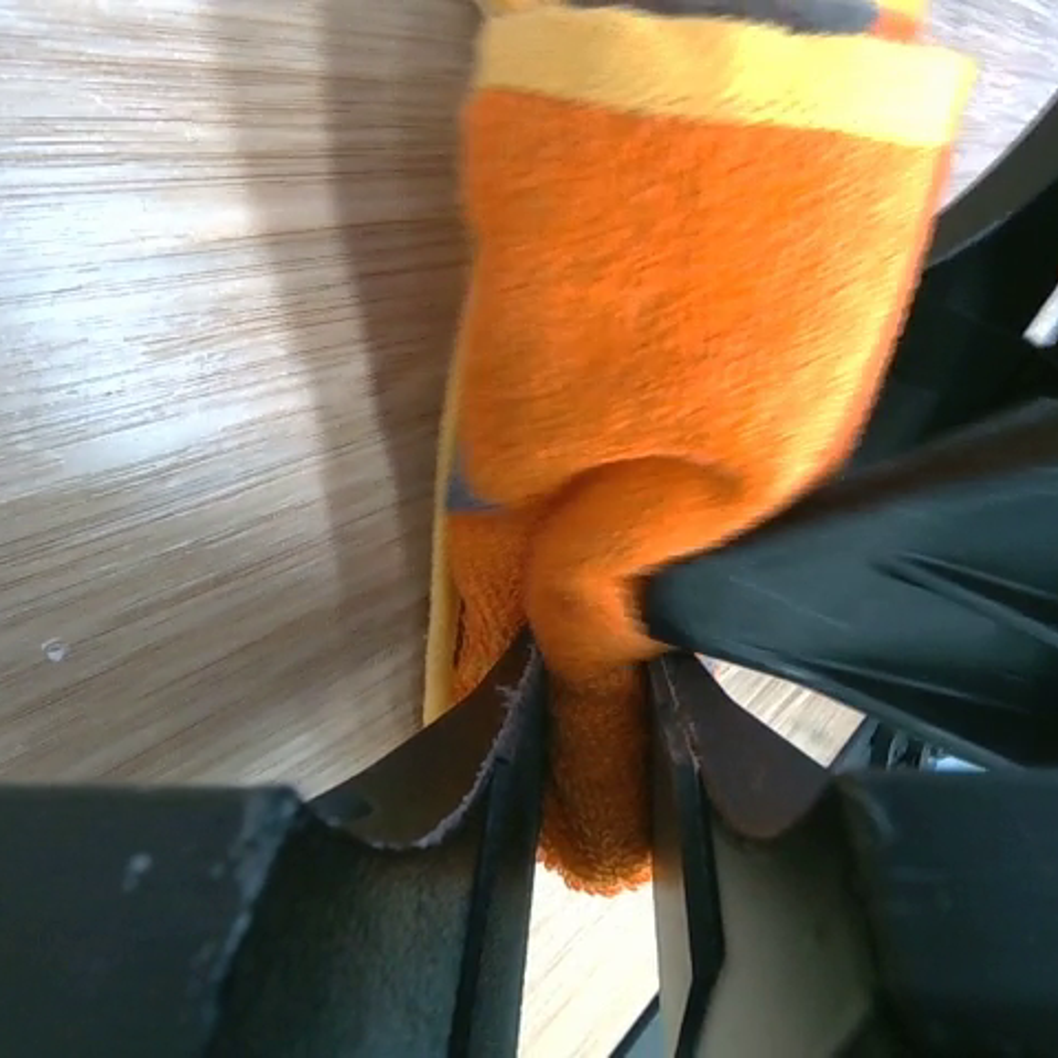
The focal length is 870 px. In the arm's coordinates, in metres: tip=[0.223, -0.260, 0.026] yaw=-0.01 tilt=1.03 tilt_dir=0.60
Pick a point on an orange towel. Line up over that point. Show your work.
Orange towel: at (699, 197)
Going straight down, the gripper lands at: (507, 609)
Gap right in the picture ≈ -0.014 m (measured in the arm's xy plane; from this camera angle, the point appears right of the landing spot)
Gap up in the picture ≈ 0.071 m
Picture right, in the arm's axes = (cos(yaw), sin(yaw)) = (cos(-0.01), sin(-0.01)) = (1.000, -0.010)
Picture up, in the arm's axes = (-sin(yaw), cos(yaw)) = (0.010, 1.000)
Move = gap right × picture right + gap up × picture up = -0.014 × (1.000, -0.010) + 0.071 × (0.010, 1.000) = (-0.013, 0.071) m
New position = tip + move = (0.223, -0.260) + (-0.013, 0.071) = (0.210, -0.189) m
Distance to move = √((-0.013)² + 0.071²) = 0.072 m
Lined up before the move (within 0.02 m)? 0.072 ≥ 0.02, so no
